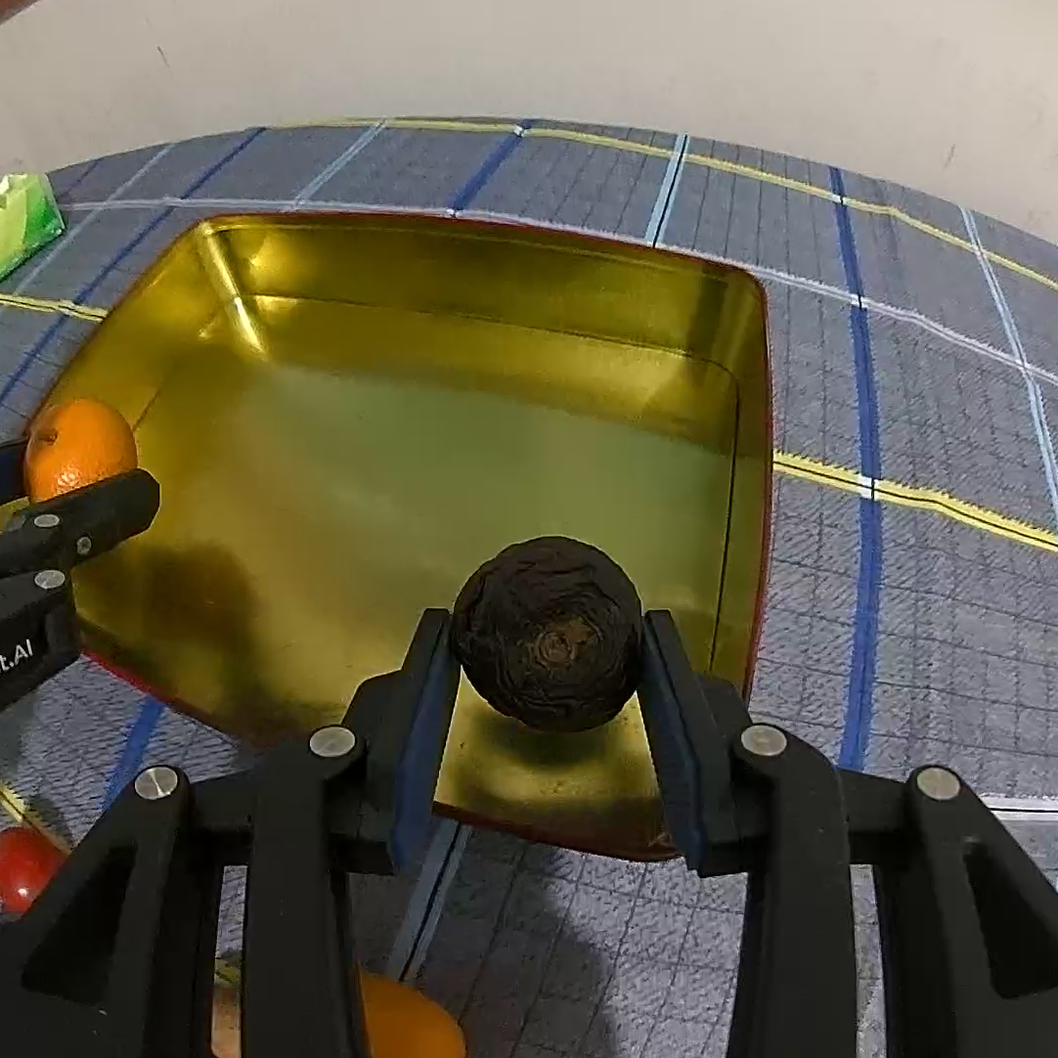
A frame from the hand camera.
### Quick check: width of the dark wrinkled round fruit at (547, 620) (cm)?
roughly 3.6 cm

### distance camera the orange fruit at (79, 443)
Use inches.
The depth is 5.3 in.

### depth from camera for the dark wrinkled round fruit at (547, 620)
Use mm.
Roughly 111 mm from the viewpoint.

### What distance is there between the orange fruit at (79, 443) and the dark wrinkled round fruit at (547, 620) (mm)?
It's about 139 mm.

